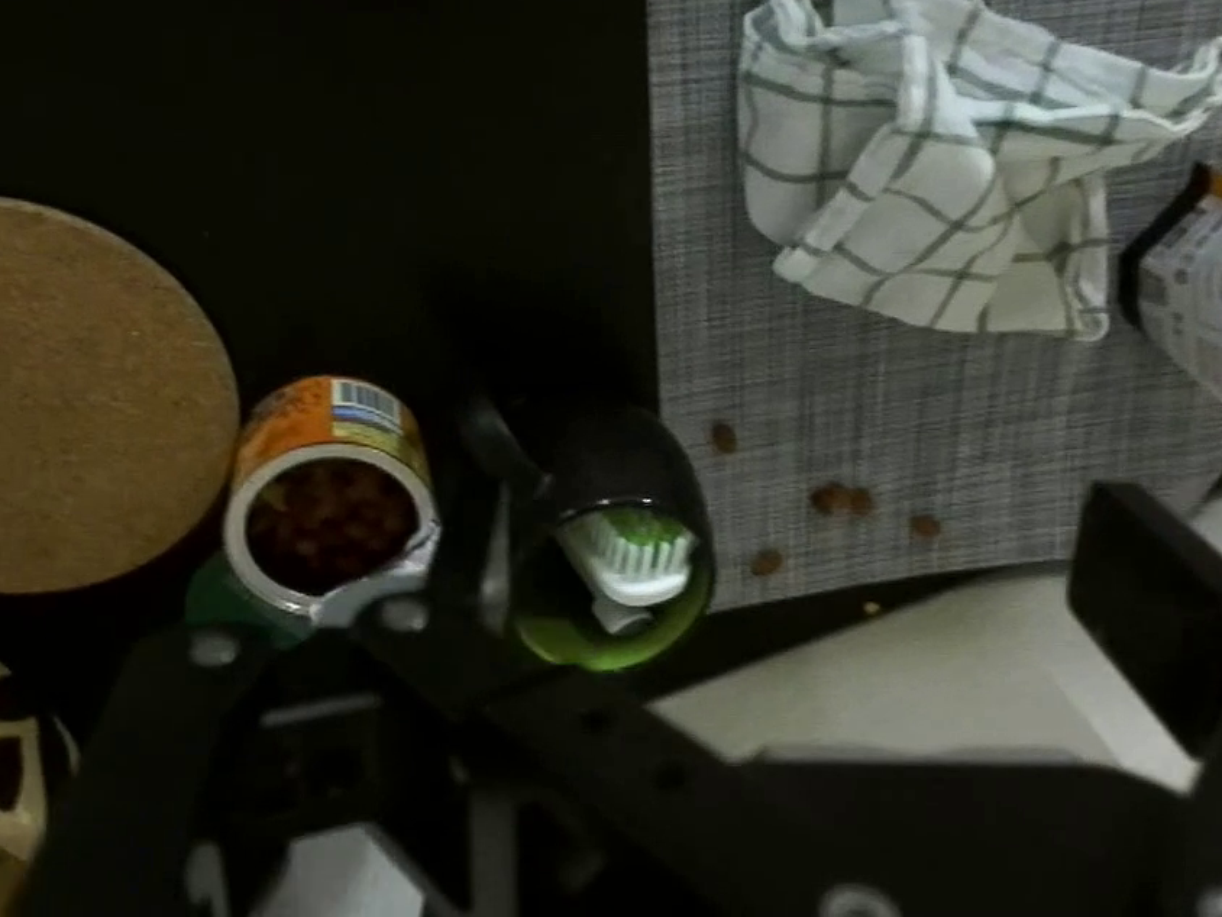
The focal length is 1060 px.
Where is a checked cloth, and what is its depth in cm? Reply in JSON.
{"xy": [943, 125], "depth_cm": 37.4}
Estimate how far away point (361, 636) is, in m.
0.111
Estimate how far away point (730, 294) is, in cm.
49.4
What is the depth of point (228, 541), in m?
0.428
